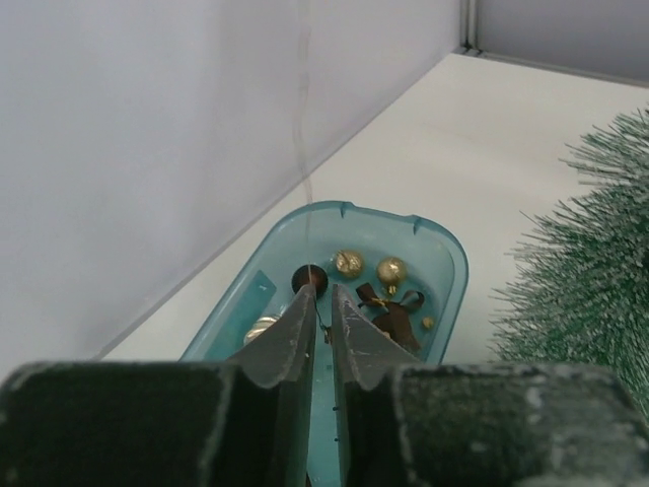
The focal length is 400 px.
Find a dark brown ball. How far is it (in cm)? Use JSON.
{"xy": [318, 271], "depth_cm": 51.2}
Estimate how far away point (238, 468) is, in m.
0.049
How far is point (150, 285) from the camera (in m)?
0.587
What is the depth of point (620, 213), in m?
0.178
